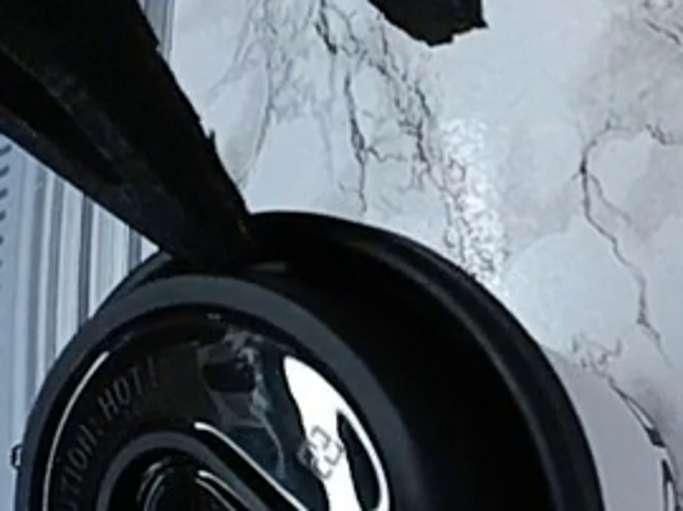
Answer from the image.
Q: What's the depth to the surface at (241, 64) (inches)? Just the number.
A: 12.0
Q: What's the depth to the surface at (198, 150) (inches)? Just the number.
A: 3.6
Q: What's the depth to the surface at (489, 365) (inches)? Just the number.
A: 3.7
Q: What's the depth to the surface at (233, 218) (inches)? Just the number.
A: 3.9
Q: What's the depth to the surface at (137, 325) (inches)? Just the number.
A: 4.3
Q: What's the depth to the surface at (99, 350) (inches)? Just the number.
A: 4.4
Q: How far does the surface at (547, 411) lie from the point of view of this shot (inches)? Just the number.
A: 3.6
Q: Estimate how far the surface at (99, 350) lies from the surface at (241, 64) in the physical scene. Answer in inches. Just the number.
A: 8.2
